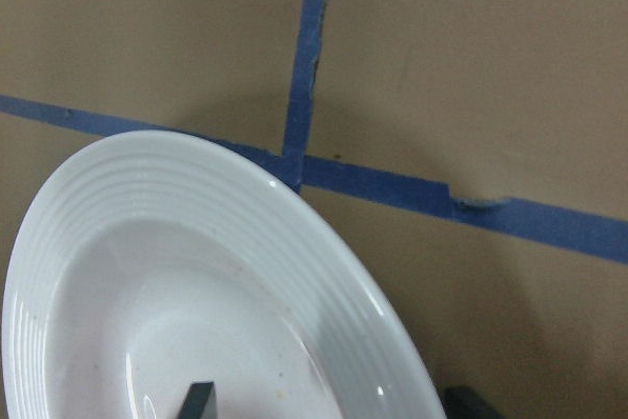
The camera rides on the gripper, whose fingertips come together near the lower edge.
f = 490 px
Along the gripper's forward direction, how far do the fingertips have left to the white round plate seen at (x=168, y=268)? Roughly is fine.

Approximately 3 cm

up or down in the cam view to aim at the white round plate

Up

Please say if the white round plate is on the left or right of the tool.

Left

